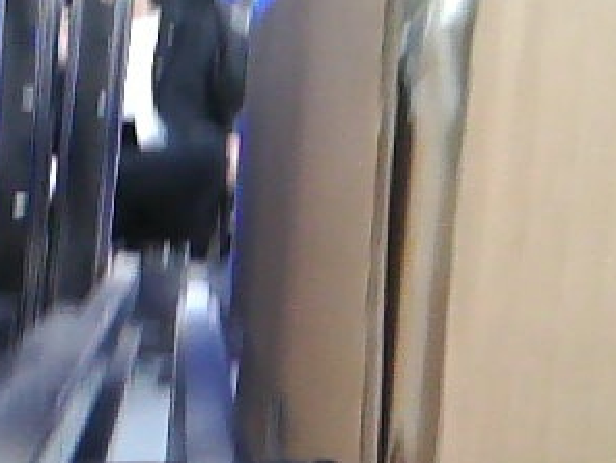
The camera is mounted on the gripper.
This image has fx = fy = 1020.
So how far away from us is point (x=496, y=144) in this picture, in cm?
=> The camera is 22.1 cm from point (x=496, y=144).
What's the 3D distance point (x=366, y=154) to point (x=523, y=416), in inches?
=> I'd say 2.8 in.
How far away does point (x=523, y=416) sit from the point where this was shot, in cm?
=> Around 22.8 cm.
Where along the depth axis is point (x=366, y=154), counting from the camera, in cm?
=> Point (x=366, y=154) sits about 25.6 cm away.
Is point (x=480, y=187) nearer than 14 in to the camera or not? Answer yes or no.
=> Yes
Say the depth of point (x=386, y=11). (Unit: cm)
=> It's 24.2 cm away.
